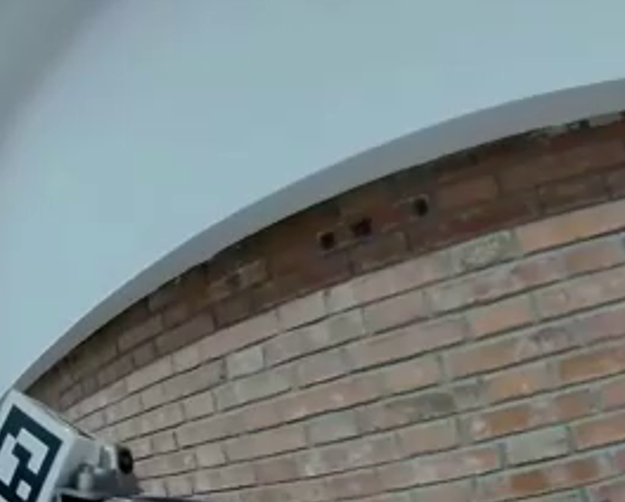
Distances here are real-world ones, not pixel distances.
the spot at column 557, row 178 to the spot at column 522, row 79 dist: 7 in
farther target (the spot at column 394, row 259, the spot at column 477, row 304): the spot at column 394, row 259
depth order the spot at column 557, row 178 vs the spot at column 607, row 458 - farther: the spot at column 557, row 178
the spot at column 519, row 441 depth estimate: 18 in
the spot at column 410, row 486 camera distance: 21 in
